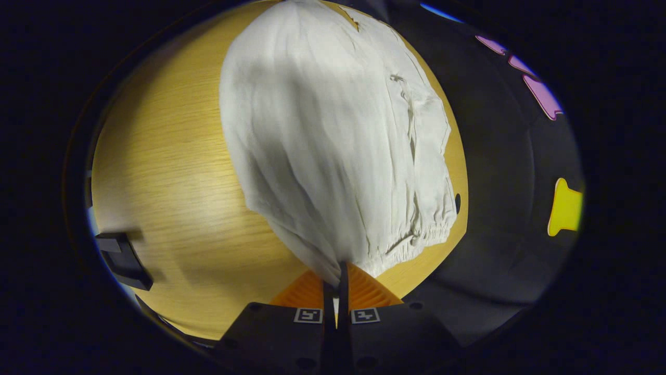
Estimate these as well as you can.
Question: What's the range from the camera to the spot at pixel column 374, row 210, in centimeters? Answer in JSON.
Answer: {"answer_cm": 14.8}

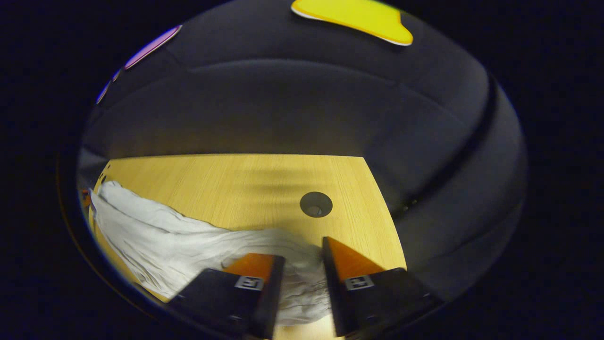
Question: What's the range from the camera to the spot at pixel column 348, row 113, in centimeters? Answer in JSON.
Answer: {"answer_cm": 26.6}

